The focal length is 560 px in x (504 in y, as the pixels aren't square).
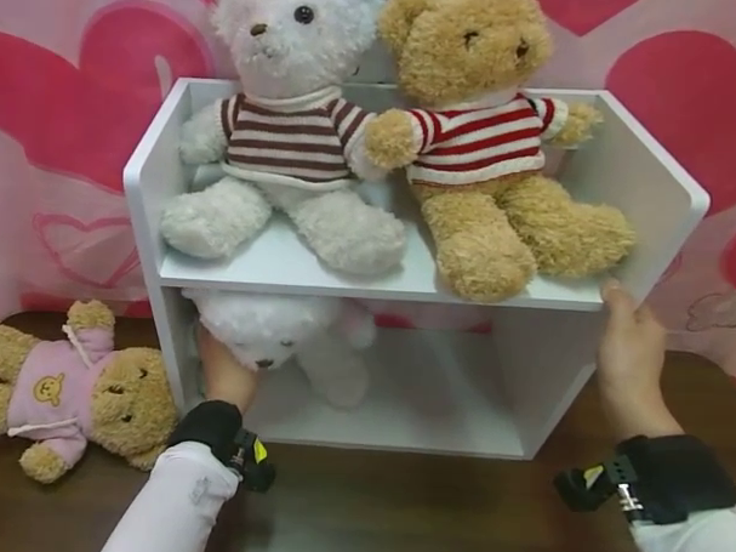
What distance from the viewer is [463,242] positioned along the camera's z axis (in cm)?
44.6

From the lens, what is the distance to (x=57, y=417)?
568 mm

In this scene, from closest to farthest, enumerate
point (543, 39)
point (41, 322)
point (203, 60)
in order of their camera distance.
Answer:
1. point (543, 39)
2. point (203, 60)
3. point (41, 322)

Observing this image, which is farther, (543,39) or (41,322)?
(41,322)

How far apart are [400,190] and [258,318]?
0.21 meters

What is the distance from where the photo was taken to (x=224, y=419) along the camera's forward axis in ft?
1.58

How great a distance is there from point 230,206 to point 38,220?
297mm

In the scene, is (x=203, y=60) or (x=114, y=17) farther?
(x=203, y=60)

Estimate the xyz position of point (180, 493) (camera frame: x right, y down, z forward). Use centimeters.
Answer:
(-13.7, 17.7, 40.1)

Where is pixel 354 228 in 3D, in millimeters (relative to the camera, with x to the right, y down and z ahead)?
(-11, -42, 451)

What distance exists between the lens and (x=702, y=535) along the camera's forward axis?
0.40 m

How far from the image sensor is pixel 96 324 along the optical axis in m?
0.62

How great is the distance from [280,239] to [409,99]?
174 mm

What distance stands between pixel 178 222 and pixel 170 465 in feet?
0.70

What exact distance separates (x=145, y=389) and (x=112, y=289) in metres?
0.20

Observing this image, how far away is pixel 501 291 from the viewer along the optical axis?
1.446ft

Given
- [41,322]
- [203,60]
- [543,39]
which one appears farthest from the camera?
[41,322]

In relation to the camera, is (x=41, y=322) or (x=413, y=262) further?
(x=41, y=322)

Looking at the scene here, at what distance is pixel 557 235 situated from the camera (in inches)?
18.83

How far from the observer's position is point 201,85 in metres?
0.52

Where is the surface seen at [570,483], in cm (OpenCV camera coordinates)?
(15.2, 17.6, 47.1)

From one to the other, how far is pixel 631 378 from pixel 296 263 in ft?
0.88

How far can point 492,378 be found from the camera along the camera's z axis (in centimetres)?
75.6
